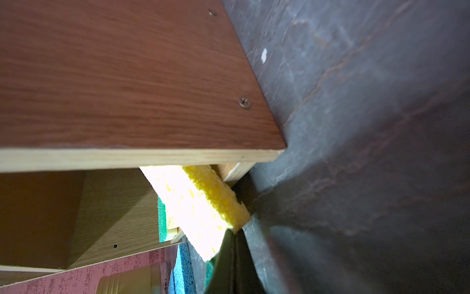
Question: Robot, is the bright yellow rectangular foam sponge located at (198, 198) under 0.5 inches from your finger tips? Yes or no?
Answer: No

